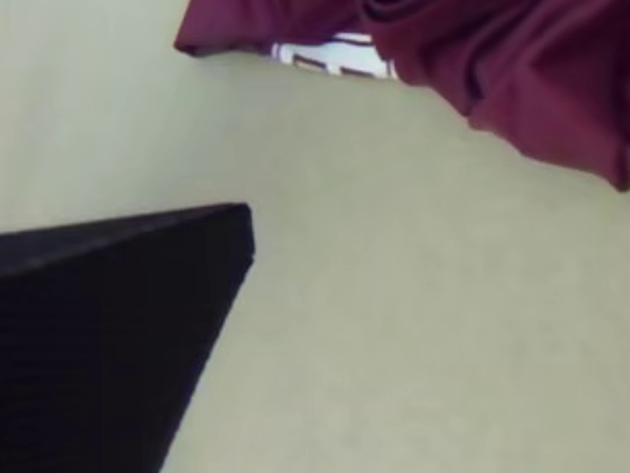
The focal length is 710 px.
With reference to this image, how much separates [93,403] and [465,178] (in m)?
0.224

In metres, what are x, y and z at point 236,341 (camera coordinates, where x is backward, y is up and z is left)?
(-0.365, -0.055, 0.041)

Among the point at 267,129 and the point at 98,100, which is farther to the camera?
the point at 98,100

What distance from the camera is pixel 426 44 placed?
270mm

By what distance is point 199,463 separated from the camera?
373 millimetres

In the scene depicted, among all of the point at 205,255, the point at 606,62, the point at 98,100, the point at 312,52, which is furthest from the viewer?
the point at 98,100

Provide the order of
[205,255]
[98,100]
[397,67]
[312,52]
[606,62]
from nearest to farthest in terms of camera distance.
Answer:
[205,255], [606,62], [397,67], [312,52], [98,100]

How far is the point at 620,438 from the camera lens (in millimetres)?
218

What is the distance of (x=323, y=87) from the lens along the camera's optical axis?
34.9 cm

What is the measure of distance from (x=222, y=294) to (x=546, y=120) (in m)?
0.156

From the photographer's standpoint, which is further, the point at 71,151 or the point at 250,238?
the point at 71,151

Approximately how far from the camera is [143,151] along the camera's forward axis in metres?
0.467

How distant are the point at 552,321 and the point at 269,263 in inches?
6.08

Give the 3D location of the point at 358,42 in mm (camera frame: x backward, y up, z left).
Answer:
(-328, 92, -20)

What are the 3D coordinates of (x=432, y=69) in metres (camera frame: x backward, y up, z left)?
(-0.270, 0.065, -0.046)

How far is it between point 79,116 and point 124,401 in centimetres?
51.5

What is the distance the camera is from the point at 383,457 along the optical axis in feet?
0.946

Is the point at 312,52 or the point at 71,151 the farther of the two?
the point at 71,151

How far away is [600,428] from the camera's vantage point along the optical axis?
0.735ft

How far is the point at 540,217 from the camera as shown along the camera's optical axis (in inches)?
9.94

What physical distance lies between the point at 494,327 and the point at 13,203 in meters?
0.516

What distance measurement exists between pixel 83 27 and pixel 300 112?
1.091ft

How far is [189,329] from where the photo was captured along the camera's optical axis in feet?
0.314
